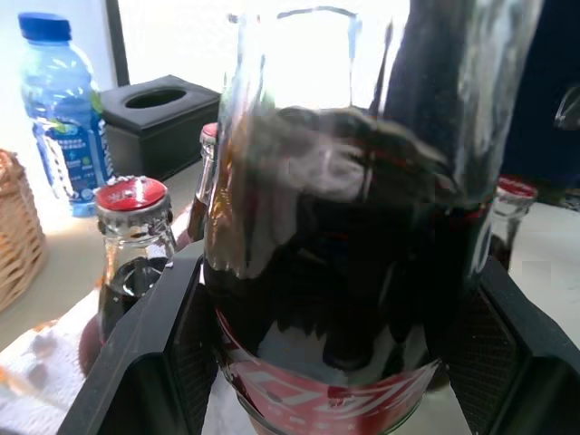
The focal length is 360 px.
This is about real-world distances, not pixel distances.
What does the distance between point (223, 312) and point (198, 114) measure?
55.6 centimetres

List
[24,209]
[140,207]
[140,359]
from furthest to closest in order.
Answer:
1. [24,209]
2. [140,207]
3. [140,359]

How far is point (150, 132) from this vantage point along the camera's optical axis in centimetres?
48.2

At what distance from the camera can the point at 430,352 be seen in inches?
2.66

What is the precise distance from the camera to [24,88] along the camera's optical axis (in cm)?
37.2

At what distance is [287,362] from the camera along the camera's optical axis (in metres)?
0.06

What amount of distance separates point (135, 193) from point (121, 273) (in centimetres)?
3.9

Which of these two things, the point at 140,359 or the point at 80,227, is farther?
the point at 80,227

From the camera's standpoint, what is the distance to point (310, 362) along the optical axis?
63 mm

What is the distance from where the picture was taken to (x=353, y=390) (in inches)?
2.56

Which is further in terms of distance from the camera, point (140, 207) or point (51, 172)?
point (51, 172)

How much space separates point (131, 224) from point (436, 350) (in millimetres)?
127

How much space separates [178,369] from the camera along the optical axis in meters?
0.06

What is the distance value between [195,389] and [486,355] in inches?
2.16

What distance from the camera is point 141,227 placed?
15.3cm

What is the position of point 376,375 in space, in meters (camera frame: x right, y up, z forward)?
(0.016, -0.028, 0.064)

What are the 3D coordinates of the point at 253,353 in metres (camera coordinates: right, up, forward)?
(-0.007, -0.025, 0.067)
